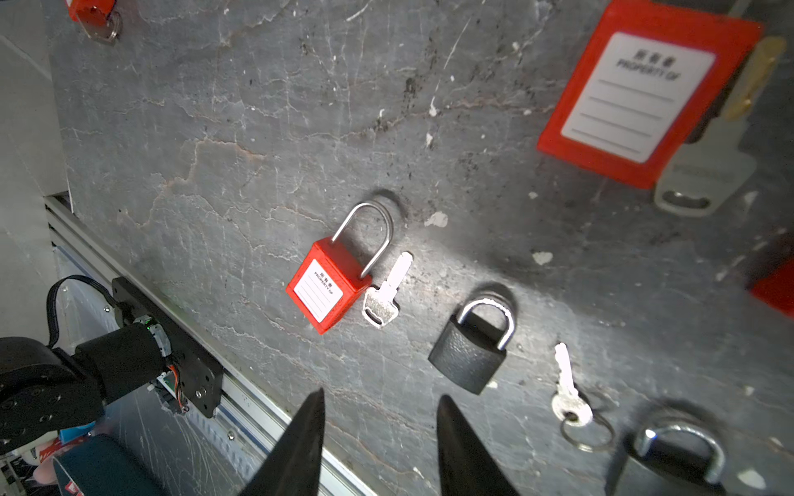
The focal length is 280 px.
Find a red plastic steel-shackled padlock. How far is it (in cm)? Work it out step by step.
Pixel: (329, 283)
Opposite edges: (318, 241), (369, 285)
Apparent size = √((369 − 318)² + (285 − 241)²) = 67 px
Physical size ≈ 3.9 cm
Distance = focal length × physical size / apparent size = 280 × 3.9 / 67 = 16.3 cm
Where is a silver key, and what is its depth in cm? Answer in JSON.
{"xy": [379, 311], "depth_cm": 17.9}
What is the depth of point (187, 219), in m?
0.256
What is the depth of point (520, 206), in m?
0.129
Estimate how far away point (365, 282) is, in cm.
16.8
